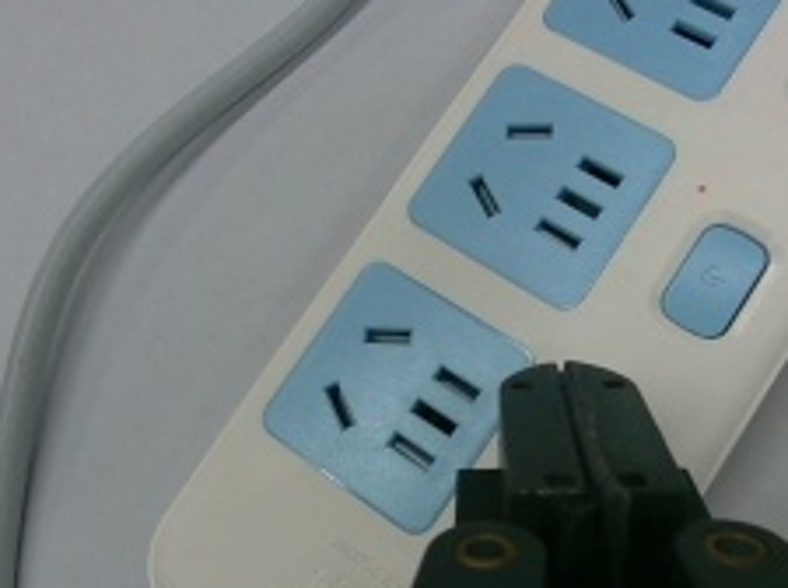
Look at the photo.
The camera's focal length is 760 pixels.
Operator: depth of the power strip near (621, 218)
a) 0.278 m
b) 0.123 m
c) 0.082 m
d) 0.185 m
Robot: b)
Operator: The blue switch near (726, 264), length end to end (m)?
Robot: 0.018 m
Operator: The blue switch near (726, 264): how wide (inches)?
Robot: 0.4 in
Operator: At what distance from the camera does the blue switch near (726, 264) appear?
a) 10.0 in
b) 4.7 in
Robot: b)
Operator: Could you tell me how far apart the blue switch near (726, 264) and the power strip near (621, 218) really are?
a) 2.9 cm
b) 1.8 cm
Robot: b)
